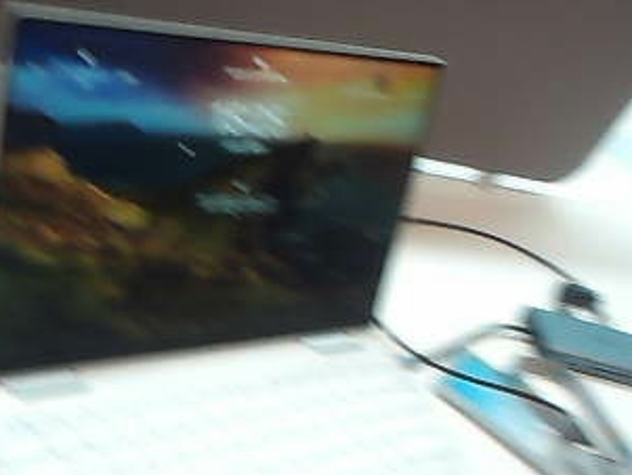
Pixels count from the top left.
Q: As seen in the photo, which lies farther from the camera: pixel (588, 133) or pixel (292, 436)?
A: pixel (588, 133)
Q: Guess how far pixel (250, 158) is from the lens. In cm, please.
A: 55.1 cm
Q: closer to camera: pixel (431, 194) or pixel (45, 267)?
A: pixel (45, 267)
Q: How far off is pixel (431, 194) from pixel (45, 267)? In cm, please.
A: 47.0 cm
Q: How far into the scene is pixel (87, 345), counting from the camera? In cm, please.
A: 52.7 cm
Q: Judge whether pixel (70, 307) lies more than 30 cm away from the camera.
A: yes
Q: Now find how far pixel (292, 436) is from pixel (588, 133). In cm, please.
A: 51.0 cm
